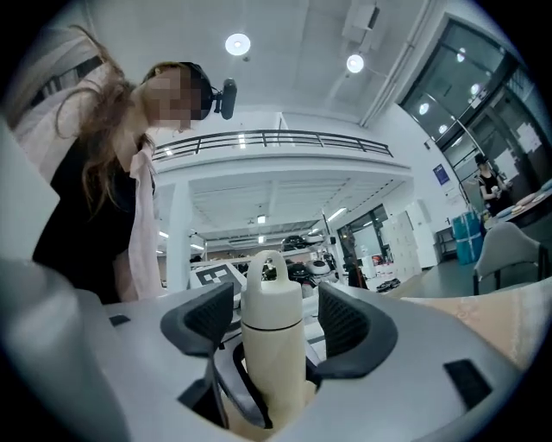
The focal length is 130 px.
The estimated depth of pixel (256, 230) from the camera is 202.1 centimeters.
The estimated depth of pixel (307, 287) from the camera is 146.3 centimeters.
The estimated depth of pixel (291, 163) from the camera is 207.9 centimeters.
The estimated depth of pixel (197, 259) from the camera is 152.7 centimeters.
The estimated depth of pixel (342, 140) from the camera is 286.0 centimeters.
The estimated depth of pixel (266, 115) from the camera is 377.6 centimeters.
